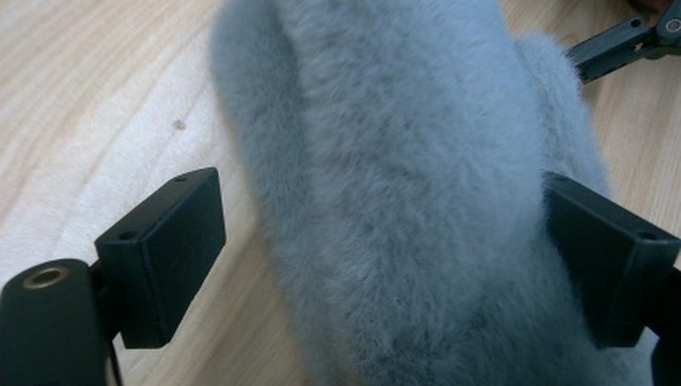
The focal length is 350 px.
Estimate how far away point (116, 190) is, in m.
0.115
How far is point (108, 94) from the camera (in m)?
0.125
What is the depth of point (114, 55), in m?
0.130
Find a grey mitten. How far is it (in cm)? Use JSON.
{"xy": [400, 184], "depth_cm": 8.2}
